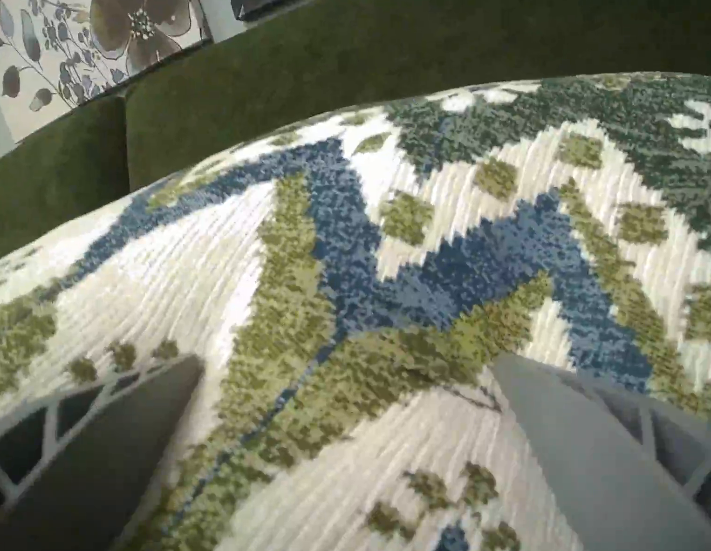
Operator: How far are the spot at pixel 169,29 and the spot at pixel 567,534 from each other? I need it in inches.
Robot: About 47.6 in, straight-line.
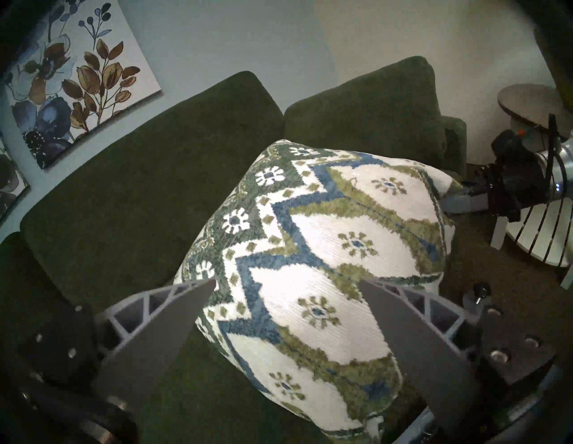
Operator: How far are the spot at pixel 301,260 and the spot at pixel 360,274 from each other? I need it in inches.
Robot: About 2.4 in, straight-line.
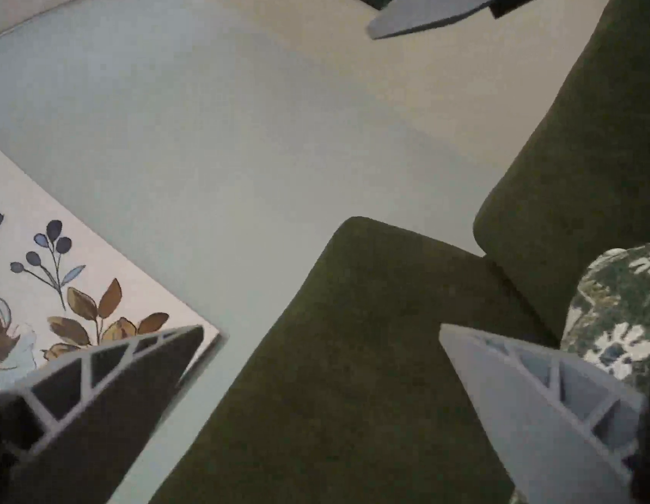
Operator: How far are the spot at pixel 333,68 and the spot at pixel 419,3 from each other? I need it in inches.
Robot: About 61.8 in, straight-line.
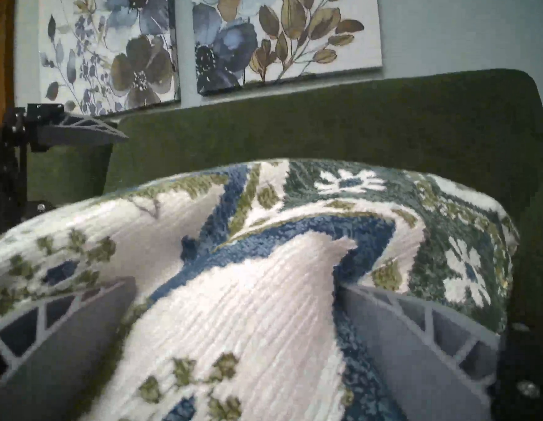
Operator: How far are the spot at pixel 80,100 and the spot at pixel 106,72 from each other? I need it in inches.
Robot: About 7.7 in, straight-line.
